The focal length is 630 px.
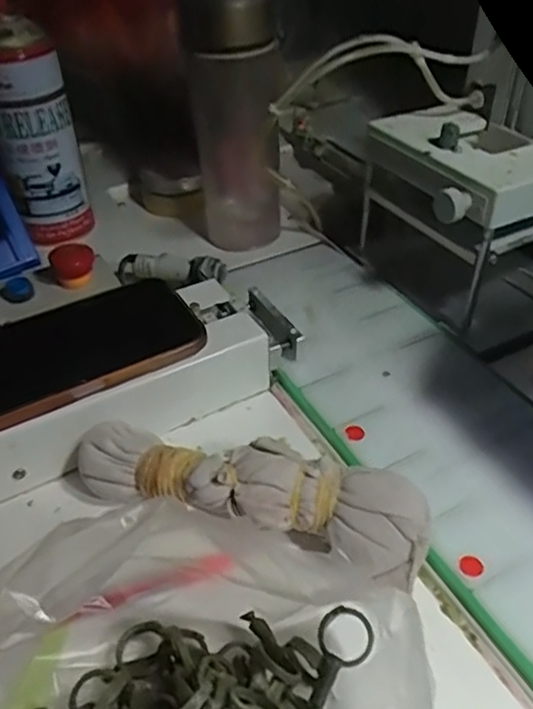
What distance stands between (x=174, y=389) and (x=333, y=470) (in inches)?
4.25

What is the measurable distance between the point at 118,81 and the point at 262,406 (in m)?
0.470

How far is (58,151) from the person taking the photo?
0.482 m

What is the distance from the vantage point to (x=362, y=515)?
11.18 inches

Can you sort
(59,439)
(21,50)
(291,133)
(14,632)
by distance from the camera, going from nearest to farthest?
(14,632), (59,439), (21,50), (291,133)

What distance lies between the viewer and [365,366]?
0.401 meters

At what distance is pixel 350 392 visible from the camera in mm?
381

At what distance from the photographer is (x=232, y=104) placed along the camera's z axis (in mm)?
471

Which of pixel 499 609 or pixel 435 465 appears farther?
pixel 435 465

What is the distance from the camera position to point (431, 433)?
0.359 metres

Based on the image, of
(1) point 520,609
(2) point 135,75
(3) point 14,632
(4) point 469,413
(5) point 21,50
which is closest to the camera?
(3) point 14,632

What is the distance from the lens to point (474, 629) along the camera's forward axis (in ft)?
0.931

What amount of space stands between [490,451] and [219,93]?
31.2cm

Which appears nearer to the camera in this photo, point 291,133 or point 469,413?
point 469,413

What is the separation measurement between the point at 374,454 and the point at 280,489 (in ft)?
0.265

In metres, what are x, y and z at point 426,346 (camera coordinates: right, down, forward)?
(0.107, -0.005, 0.416)

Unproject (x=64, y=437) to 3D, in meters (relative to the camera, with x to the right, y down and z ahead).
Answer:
(-0.107, 0.044, 0.336)

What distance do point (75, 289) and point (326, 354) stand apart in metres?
0.176

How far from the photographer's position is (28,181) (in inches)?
19.86

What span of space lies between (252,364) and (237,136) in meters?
0.231

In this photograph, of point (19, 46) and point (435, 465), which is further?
point (19, 46)

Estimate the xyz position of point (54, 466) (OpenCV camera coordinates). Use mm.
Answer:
(-115, 61, 343)

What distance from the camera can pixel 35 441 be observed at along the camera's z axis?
0.327 m
